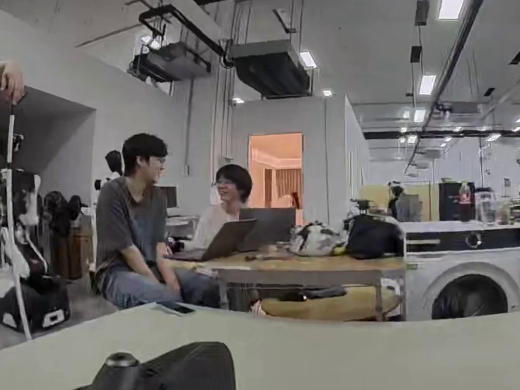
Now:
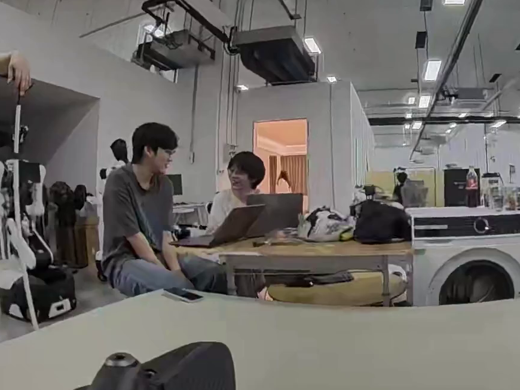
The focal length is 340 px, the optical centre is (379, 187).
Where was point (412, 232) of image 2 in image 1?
[405, 247]
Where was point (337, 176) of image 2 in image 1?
[332, 190]
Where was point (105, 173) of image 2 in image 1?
[99, 184]
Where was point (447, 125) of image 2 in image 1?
[442, 139]
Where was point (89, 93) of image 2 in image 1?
[85, 103]
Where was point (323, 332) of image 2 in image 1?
[316, 346]
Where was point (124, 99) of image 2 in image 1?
[120, 110]
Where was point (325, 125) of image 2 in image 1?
[320, 139]
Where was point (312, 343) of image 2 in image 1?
[304, 356]
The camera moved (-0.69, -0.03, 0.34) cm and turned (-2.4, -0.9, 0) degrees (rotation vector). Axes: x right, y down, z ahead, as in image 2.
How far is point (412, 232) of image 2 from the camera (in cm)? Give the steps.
In image 1: (405, 247)
Lens distortion: small
Without the rotation = (405, 247) rotated by (2.4, 0.9, 0) degrees = (410, 232)
Parallax in x = 410 − 412 = -2 px, too small to triangulate
Depth ≈ 142.1 cm
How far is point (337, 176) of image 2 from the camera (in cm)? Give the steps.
In image 1: (332, 190)
Lens distortion: small
Without the rotation = (332, 190) rotated by (2.4, 0.9, 0) degrees = (337, 176)
Parallax in x = 337 − 337 = 0 px, too small to triangulate
Depth ≈ 637.7 cm
